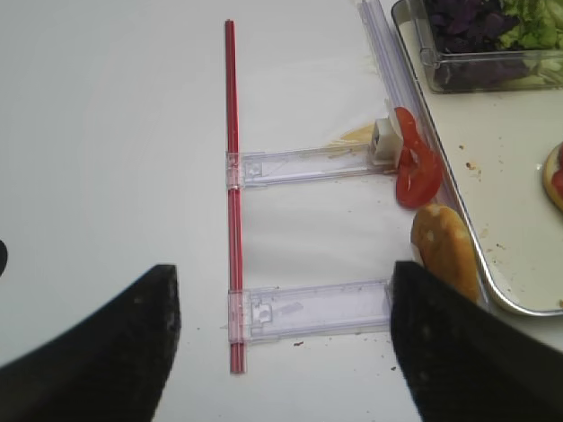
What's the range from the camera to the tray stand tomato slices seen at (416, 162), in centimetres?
37.5

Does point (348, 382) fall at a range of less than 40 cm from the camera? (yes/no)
Yes.

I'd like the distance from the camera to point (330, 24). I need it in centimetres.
51.0

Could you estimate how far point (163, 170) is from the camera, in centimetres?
41.6

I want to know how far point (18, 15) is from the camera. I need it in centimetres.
56.0

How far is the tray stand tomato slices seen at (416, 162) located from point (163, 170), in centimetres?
23.0

